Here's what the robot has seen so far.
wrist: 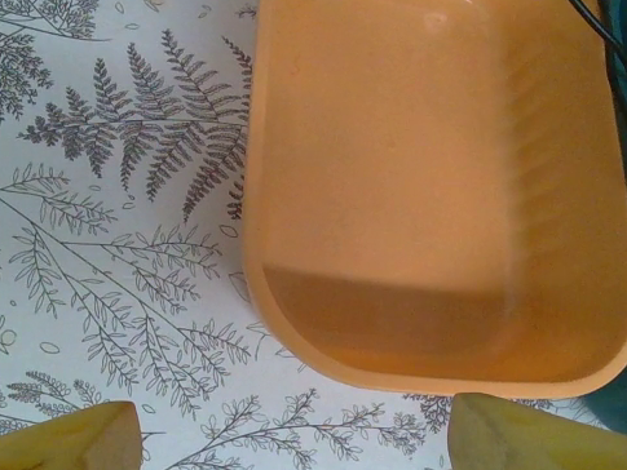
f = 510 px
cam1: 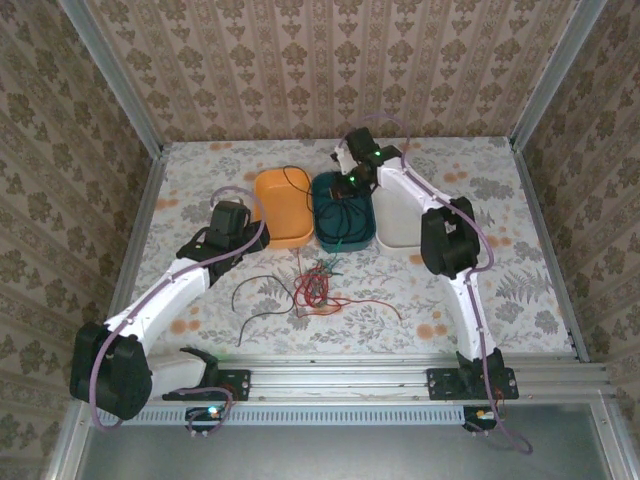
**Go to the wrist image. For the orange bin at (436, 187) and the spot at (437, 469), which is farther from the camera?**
the orange bin at (436, 187)

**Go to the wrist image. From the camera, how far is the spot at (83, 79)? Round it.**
~23 cm

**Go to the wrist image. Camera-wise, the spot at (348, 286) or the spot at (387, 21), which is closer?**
the spot at (348, 286)

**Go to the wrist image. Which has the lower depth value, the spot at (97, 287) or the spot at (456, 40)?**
the spot at (97, 287)

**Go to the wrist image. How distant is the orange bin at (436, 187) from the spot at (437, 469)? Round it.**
~14 cm

